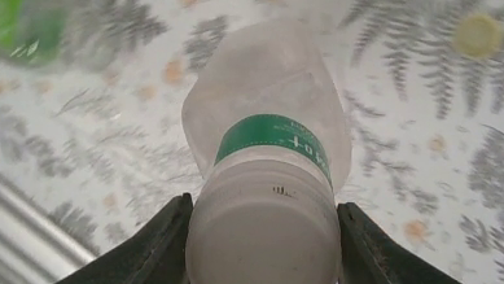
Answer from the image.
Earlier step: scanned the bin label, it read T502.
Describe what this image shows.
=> A close view from above of a bottle-like container with a rounded pinkish-tan top, a green band and a translucent whitish body, with dark gripper fingers on either side and blurry objects near the edges.
For my lab report, what is the width of the object near <480, 33>?
=> 33 millimetres
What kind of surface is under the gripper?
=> A pale surface printed with grey-purple fern leaves and small orange spots.
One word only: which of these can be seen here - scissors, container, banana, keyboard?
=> Container
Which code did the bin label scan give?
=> It read T502.
